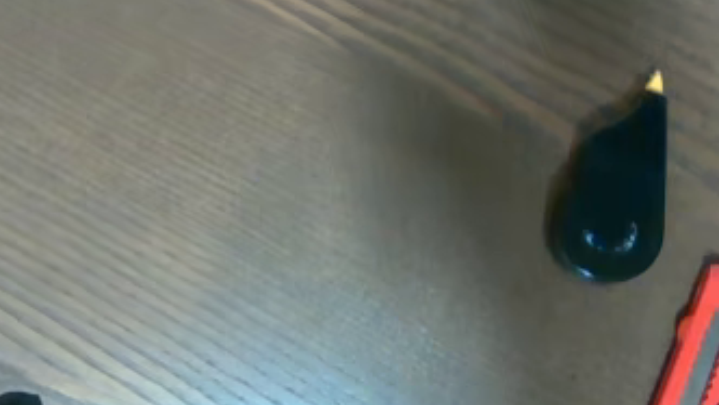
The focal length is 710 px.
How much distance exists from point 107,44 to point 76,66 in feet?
0.057

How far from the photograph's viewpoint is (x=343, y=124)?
0.319 meters

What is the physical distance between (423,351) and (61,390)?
156mm

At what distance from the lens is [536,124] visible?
31.6 centimetres

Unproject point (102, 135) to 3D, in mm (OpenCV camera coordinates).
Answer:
(-118, -31, 324)

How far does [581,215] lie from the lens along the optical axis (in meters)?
0.290

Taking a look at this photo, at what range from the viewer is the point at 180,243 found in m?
0.313

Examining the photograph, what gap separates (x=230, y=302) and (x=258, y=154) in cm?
6.7

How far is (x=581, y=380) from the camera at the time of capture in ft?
0.968

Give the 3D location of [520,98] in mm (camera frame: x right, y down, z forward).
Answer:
(73, -47, 318)

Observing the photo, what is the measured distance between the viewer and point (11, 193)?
320 millimetres

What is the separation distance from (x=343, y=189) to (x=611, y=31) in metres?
0.144

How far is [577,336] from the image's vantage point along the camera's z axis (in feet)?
0.978

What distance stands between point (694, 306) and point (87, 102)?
283 mm

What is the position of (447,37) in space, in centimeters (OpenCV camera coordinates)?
(4.1, -7.6, 32.5)

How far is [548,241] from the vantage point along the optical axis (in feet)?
1.003

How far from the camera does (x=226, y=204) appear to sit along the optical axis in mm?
315

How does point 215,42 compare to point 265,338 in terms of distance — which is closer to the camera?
point 265,338

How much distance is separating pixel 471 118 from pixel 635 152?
72mm

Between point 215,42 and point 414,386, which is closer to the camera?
point 414,386

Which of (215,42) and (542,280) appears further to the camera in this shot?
(215,42)
